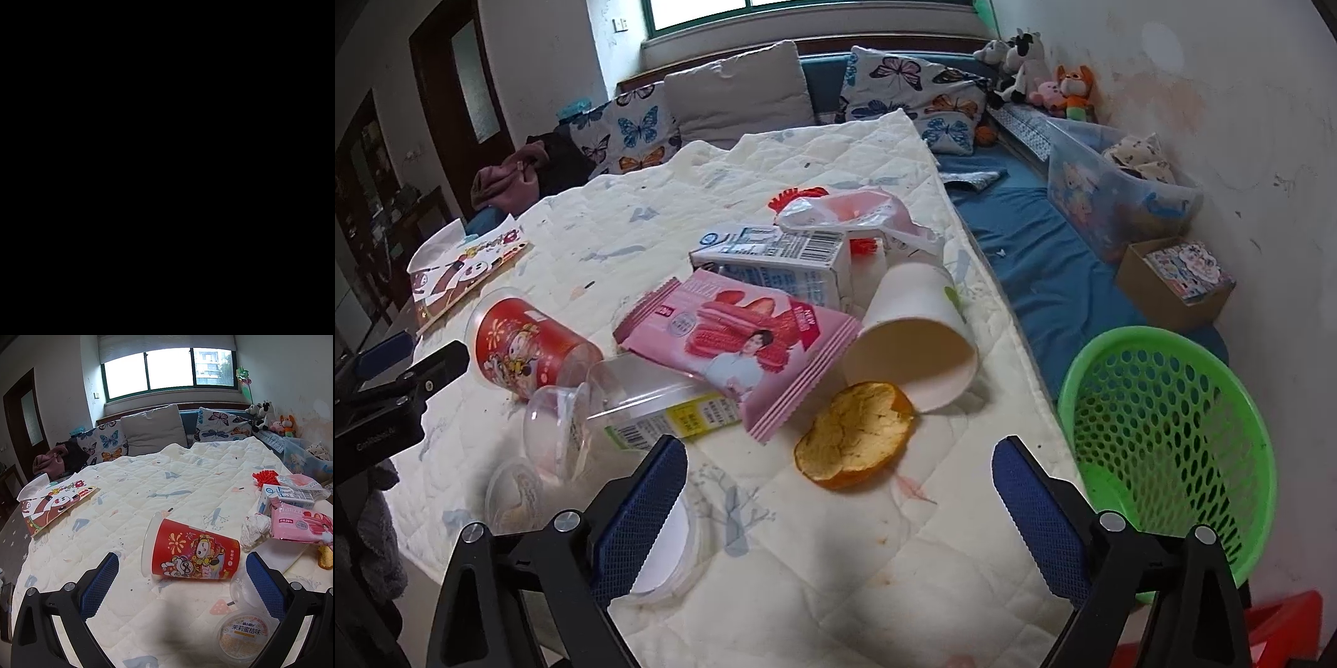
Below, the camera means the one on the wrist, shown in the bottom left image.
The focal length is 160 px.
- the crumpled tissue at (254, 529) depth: 193mm
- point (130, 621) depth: 162mm
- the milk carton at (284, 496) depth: 216mm
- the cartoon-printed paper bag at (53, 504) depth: 401mm
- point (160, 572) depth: 178mm
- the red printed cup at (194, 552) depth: 170mm
